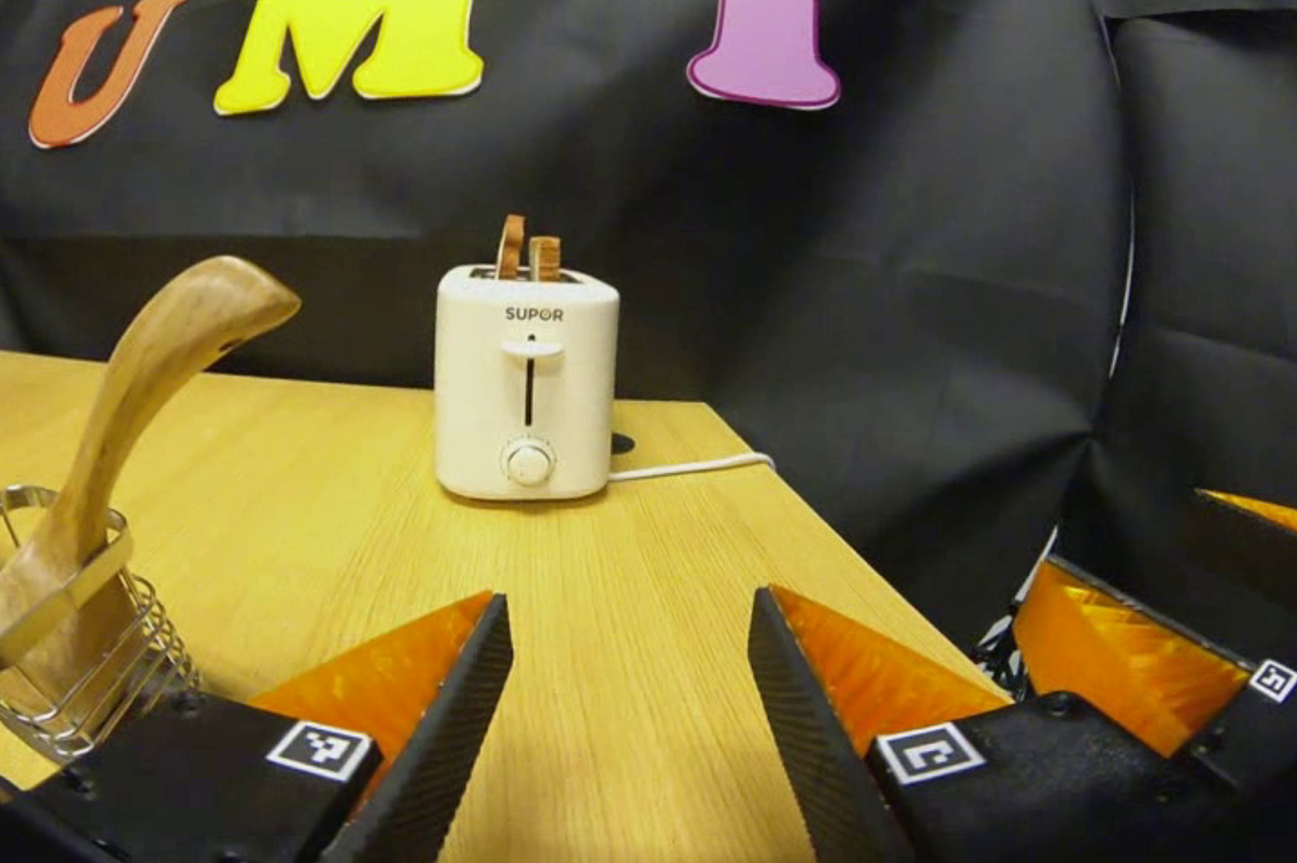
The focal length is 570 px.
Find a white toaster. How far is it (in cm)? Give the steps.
Position in the image: (528, 334)
Endpoints: (434, 380), (613, 388)
Size in the image = √((613 − 434)² + (388 − 380)²) = 179 px
Real size ≈ 11.6 cm
Distance = focal length × real size ÷ size in the image = 570 × 11.6 ÷ 179 = 36.9 cm
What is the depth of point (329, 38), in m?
0.440
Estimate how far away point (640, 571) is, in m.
0.318
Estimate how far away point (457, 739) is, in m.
0.084
